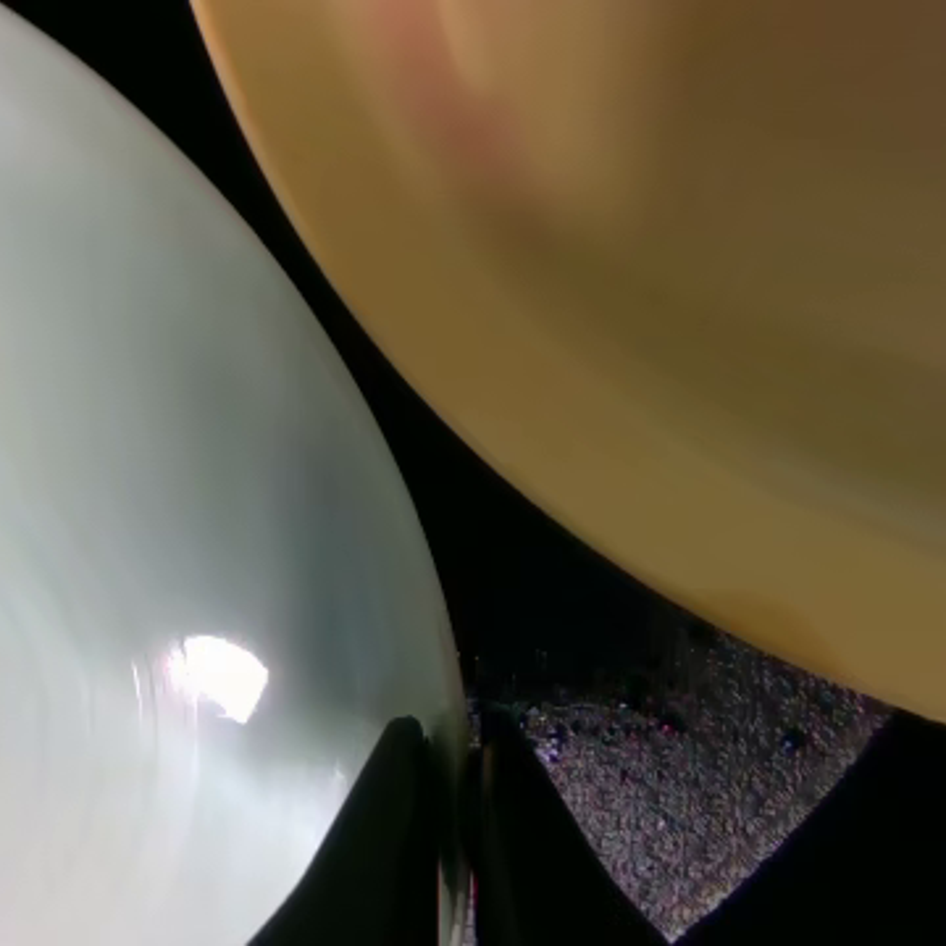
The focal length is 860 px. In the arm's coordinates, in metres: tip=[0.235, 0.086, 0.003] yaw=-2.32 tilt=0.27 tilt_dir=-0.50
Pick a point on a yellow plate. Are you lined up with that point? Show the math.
Yellow plate: pixel (781, 314)
Where the gripper would land: (426, 782)
Error right in the image ≈ 0.036 m
Error up in the image ≈ 0.051 m
Image right, in the arm's axes = (cos(yaw), sin(yaw)) = (cos(-2.32), sin(-2.32)) = (-0.681, -0.732)
Image up, in the arm's axes = (-sin(yaw), cos(yaw)) = (0.732, -0.681)
Move = error right × image right + error up × image up = 0.036 × (-0.681, -0.732) + 0.051 × (0.732, -0.681) = (0.013, -0.061) m
New position = tip + move = (0.235, 0.086) + (0.013, -0.061) = (0.248, 0.025) m
Distance to move = √(0.013² + (-0.061)²) = 0.062 m
Lined up (within 0.02 m)? 0.062 ≥ 0.02, so no
